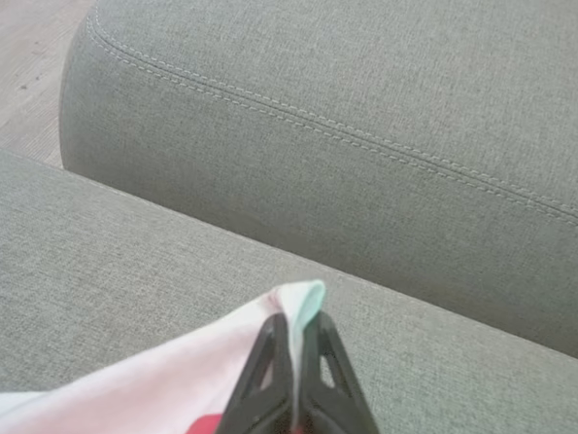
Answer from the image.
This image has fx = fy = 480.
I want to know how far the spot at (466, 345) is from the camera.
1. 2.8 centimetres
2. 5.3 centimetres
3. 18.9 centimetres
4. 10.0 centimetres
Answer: 3
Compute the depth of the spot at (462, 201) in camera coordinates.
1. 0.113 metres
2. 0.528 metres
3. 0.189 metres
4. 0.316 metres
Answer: 4
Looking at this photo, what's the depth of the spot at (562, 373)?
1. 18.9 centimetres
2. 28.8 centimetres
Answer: 1
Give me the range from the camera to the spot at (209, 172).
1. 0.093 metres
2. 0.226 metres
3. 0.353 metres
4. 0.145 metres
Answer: 3
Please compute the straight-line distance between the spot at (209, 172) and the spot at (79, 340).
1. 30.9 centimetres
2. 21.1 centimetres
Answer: 2
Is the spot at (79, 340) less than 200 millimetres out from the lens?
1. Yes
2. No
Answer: 1
